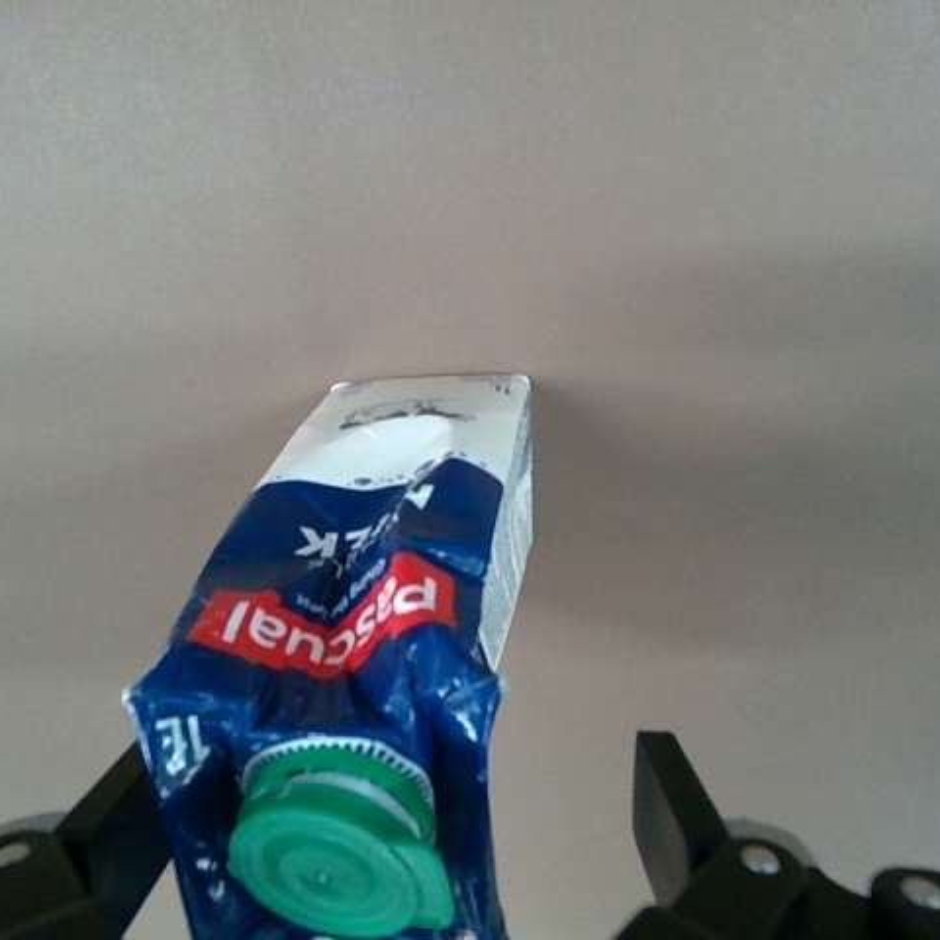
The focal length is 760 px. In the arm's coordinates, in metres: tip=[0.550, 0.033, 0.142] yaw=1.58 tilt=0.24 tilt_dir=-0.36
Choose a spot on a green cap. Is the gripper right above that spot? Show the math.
Green cap: at (331, 843)
Going straight down, the gripper lands at: (470, 500)
Error right in the image: about -0.005 m
Error up in the image: about 0.025 m (measured in the arm's xy plane; from this camera angle, the point appears below the landing spot)
Image right, in the arm's axes = (cos(yaw), sin(yaw)) = (cos(1.58), sin(1.58)) = (-0.009, 1.000)
Image up, in the arm's axes = (-sin(yaw), cos(yaw)) = (-1.000, -0.009)
Move = error right * image right + error up * image up = -0.005 * (-0.009, 1.000) + 0.025 * (-1.000, -0.009) = (-0.025, -0.005) m
Goal = tip + move = (0.550, 0.033) + (-0.025, -0.005) = (0.525, 0.028) m
Distance to move = sqrt((-0.025)^2 + (-0.005)^2) = 0.025 m
Lined up (within 0.02 m)? 0.025 >= 0.02, so no
